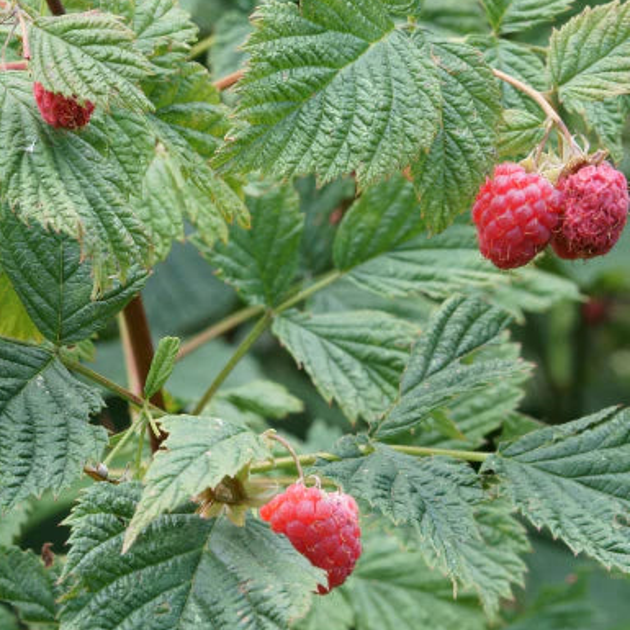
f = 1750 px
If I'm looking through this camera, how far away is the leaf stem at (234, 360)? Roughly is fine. Somewhere near 38 centimetres.
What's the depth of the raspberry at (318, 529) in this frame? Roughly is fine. Approximately 31 centimetres.
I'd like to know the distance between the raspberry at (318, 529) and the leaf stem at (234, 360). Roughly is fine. Best guess: 8 centimetres.
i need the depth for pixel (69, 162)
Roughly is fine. The depth is 31 centimetres.
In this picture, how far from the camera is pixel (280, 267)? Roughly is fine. I'd estimate 41 centimetres.
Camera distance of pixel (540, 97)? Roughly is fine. 33 centimetres from the camera.
